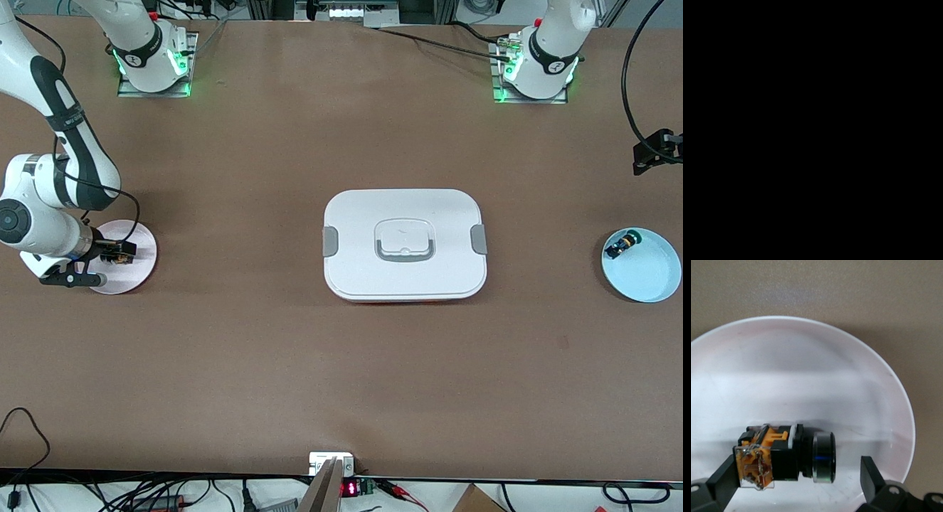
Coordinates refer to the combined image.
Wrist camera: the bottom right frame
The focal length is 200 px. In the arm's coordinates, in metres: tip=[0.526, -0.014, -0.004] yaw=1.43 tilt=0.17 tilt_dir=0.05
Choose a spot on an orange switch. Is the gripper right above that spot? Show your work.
Orange switch: at (785, 456)
Going straight down, the gripper lands at: (802, 460)
Offset right in the picture ≈ -0.011 m
Offset up in the picture ≈ 0.021 m
Picture right, in the arm's axes = (cos(yaw), sin(yaw)) = (cos(1.43), sin(1.43)) = (0.140, 0.990)
Picture up, in the arm's axes = (-sin(yaw), cos(yaw)) = (-0.990, 0.140)
Move = offset right × picture right + offset up × picture up = -0.011 × (0.140, 0.990) + 0.021 × (-0.990, 0.140) = (-0.022, -0.008) m
Goal = tip + move = (0.526, -0.014) + (-0.022, -0.008) = (0.504, -0.022) m
Distance to move = √((-0.022)² + (-0.008)²) = 0.023 m
Lined up (within 0.02 m)? 0.023 ≥ 0.02, so no
